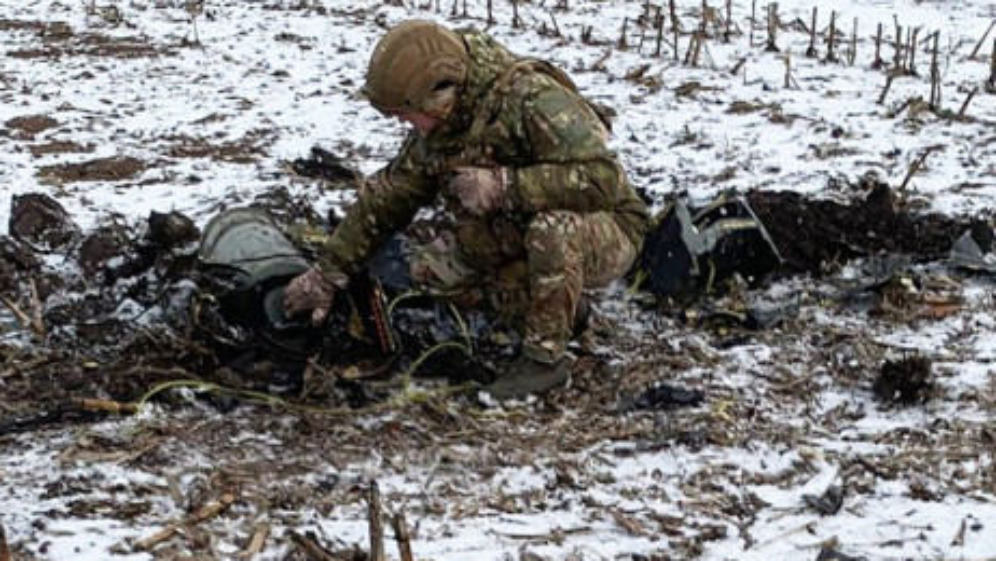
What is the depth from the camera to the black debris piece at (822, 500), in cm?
331.6
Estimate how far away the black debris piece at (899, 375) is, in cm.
390.6
